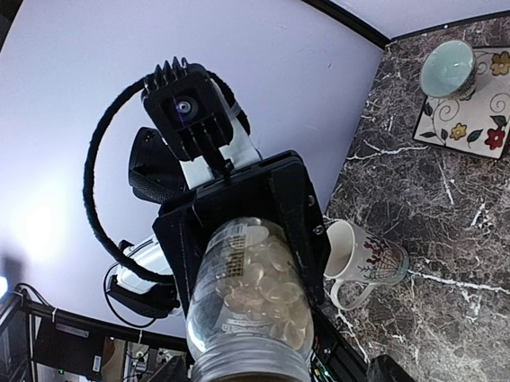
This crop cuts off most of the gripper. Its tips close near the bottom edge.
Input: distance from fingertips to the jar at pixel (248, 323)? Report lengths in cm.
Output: 2.1
